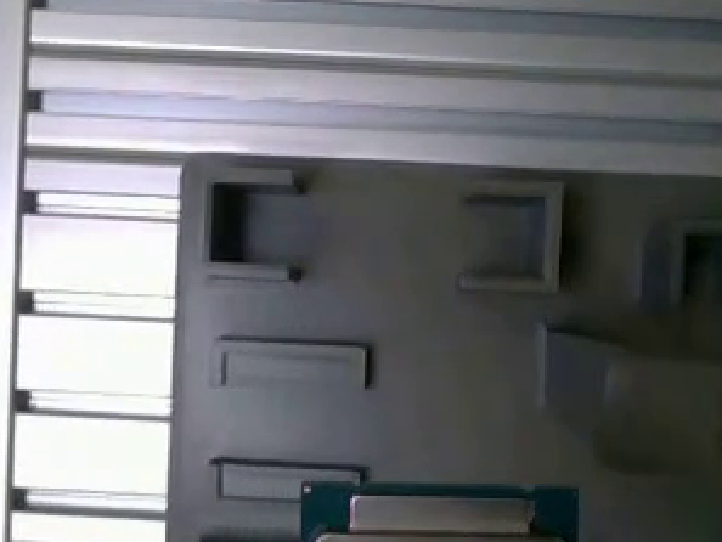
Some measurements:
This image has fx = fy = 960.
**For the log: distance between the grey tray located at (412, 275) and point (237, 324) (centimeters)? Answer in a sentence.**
The segment joining the grey tray located at (412, 275) and point (237, 324) has a length of 7.0 cm.

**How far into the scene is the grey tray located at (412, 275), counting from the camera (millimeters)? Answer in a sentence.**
The grey tray located at (412, 275) sits 371 mm from the camera.

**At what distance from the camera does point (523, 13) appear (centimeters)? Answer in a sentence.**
Point (523, 13) lies at roughly 37.8 cm from the camera.

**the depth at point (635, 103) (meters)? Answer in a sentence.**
In camera coordinates, point (635, 103) has a depth of 0.377 m.

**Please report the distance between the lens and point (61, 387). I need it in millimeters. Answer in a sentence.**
In this image, the depth of point (61, 387) is roughly 380 mm.

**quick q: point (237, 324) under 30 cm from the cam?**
no

